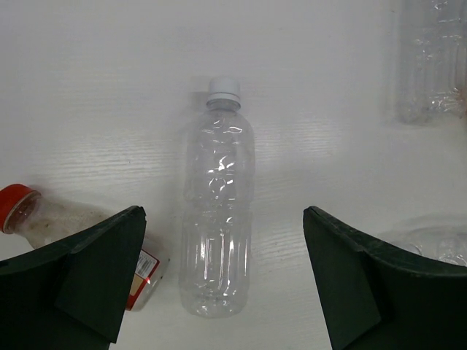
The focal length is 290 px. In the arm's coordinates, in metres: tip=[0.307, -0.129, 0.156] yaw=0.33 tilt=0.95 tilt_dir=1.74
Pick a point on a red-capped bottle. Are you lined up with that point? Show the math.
Red-capped bottle: at (29, 214)
Going straight down, the gripper lands at: (198, 200)
Gap right in the image ≈ -0.140 m
Gap up in the image ≈ -0.008 m
Image right, in the arm's axes = (cos(yaw), sin(yaw)) = (cos(0.33), sin(0.33)) = (0.946, 0.324)
Image up, in the arm's axes = (-sin(yaw), cos(yaw)) = (-0.324, 0.946)
Move = gap right · image right + gap up · image up = -0.140 · (0.946, 0.324) + (-0.008) · (-0.324, 0.946) = (-0.130, -0.053) m
New position = tip + move = (0.307, -0.129) + (-0.130, -0.053) = (0.177, -0.182) m
Length of the move = √((-0.130)² + (-0.053)²) = 0.140 m
Lined up (within 0.02 m)? 0.140 ≥ 0.02, so no
